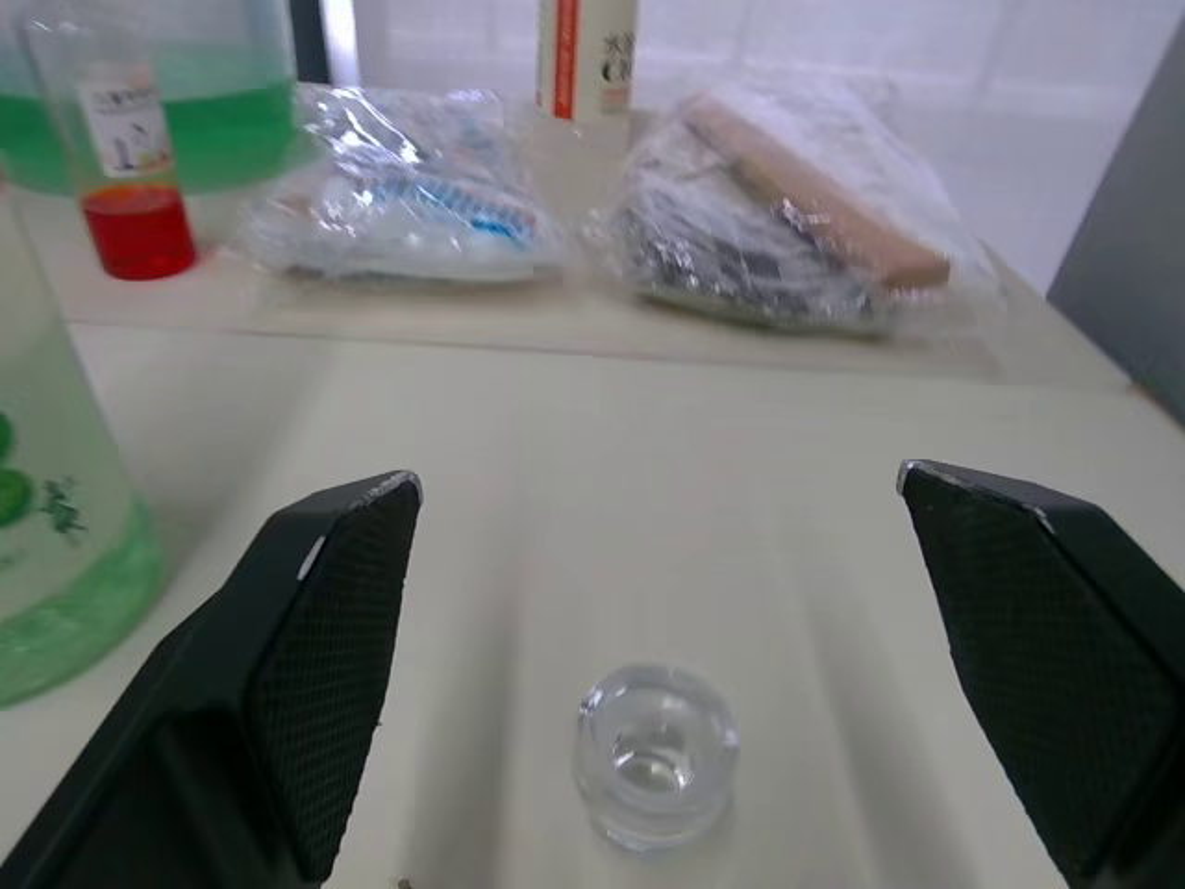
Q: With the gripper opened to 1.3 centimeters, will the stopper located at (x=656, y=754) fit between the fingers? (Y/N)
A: N.
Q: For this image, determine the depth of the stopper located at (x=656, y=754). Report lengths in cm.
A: 14.7 centimeters.
